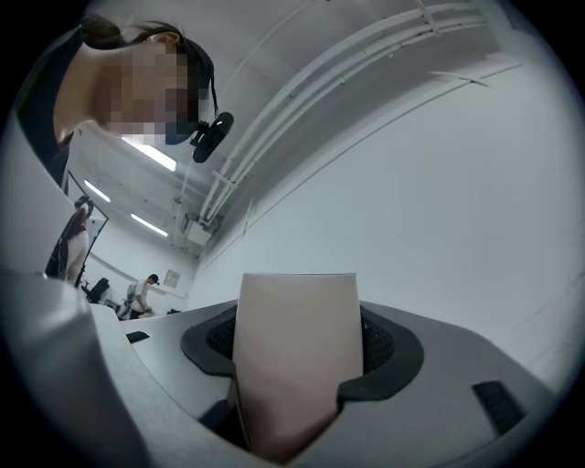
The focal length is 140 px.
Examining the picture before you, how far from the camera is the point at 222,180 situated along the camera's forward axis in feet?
5.282

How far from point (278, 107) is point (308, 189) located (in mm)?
951

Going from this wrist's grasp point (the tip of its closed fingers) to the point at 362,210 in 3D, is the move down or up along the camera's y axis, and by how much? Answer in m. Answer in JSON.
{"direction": "up", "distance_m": 0.145}

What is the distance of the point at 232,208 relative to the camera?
9.024 ft

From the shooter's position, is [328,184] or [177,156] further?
[177,156]

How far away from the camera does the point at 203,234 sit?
2804 millimetres

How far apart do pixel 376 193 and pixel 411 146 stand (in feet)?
0.977

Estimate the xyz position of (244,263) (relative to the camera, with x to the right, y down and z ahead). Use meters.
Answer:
(-0.450, 0.271, 1.167)

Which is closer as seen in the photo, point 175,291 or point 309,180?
point 309,180

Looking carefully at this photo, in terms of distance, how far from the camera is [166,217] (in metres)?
3.038

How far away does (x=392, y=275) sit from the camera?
1.156 feet

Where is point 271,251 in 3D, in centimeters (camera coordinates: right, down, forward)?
(-15.7, 12.5, 91.1)

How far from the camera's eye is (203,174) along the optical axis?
7.629ft

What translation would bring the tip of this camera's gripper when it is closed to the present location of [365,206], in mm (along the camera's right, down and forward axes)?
(295, -165, 425)

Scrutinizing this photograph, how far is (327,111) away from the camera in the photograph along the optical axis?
1569 mm

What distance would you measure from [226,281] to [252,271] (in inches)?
23.58

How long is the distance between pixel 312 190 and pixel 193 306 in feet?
10.706

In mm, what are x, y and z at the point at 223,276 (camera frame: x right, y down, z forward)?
(-849, 513, 1486)

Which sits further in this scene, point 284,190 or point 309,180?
point 284,190

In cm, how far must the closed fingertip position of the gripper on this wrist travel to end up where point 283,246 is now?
73.3

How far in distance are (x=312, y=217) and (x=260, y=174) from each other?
200.3 centimetres

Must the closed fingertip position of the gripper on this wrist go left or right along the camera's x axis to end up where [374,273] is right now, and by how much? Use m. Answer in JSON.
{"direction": "right", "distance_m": 0.259}

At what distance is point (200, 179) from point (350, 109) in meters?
2.842

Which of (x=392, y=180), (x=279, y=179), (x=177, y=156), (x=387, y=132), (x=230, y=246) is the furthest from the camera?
(x=177, y=156)

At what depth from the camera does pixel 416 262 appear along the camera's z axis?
12.40 inches

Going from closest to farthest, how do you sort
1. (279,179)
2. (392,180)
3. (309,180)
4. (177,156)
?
(392,180), (309,180), (279,179), (177,156)

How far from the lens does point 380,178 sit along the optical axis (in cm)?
52.3
